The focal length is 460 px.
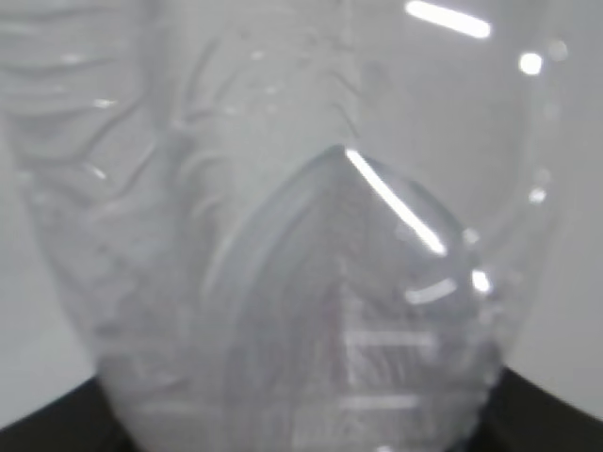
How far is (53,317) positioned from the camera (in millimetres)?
290

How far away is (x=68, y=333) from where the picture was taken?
0.303 m

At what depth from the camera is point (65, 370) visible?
11.93 inches

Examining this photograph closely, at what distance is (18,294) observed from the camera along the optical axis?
0.264 meters

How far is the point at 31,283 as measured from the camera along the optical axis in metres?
0.273

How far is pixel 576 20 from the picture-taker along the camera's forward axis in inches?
13.99

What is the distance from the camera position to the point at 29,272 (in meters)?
0.271

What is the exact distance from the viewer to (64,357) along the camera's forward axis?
0.302 metres

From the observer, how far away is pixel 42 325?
0.929 ft
